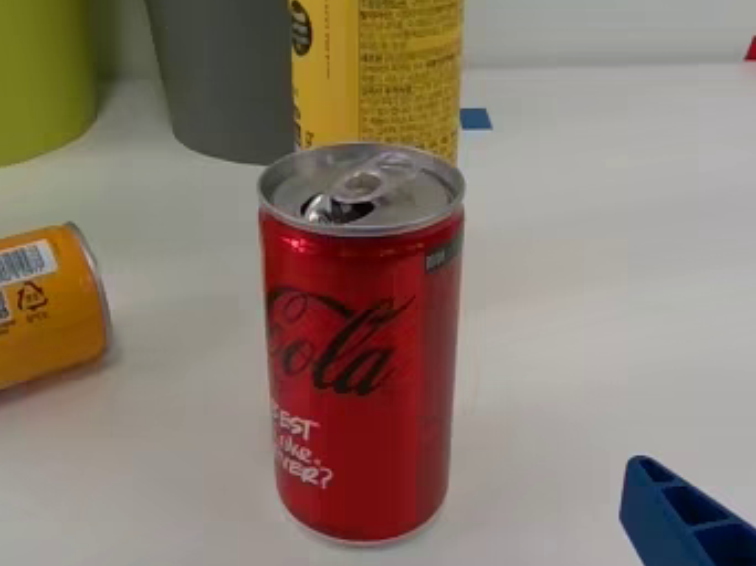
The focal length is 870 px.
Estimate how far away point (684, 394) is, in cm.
30.4
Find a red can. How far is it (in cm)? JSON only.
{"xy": [363, 275], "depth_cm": 20.1}
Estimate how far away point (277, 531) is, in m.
0.255
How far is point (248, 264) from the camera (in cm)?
39.5
